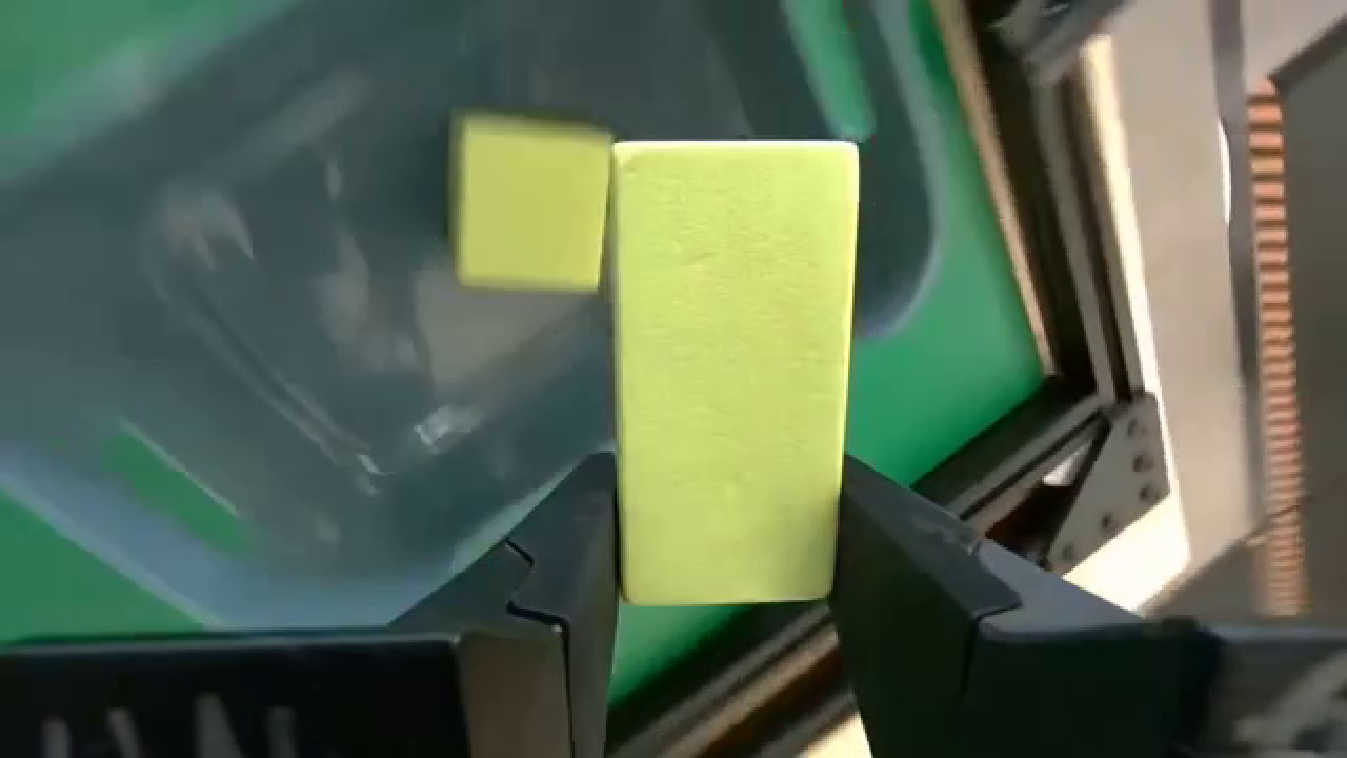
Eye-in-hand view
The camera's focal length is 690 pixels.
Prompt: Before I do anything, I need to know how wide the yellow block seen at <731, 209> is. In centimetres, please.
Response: Around 2.8 centimetres across.

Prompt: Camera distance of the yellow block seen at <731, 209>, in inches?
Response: Maybe 3.2 inches.

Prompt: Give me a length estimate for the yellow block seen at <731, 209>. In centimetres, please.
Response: I'd guess 5.9 centimetres.

